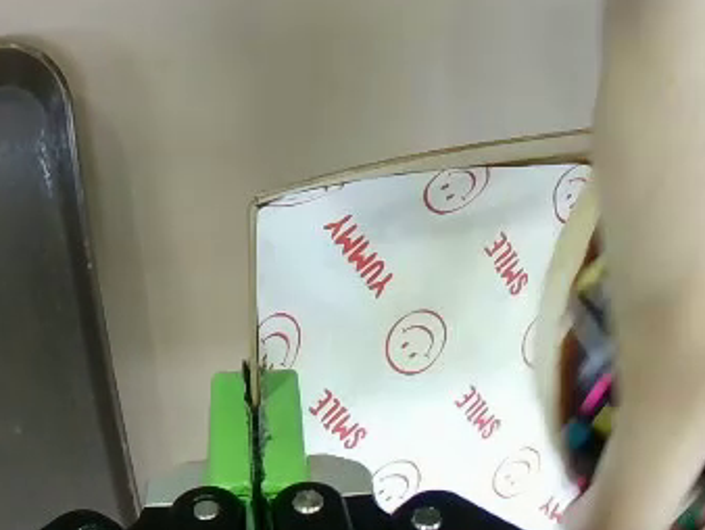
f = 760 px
**Question:** Quick one: depth of the sprinkled donut seen at <587, 362>?
Options: 12.5 centimetres | 44.8 centimetres | 29.3 centimetres | 19.2 centimetres
**Answer:** 19.2 centimetres

**Question:** The surface at <21, 124> or the surface at <409, 464>, farther from camera?
Options: the surface at <21, 124> | the surface at <409, 464>
**Answer:** the surface at <21, 124>

**Question:** how about the surface at <86, 345>, is it farther than 80 centimetres from the camera
Options: No | Yes
**Answer:** No

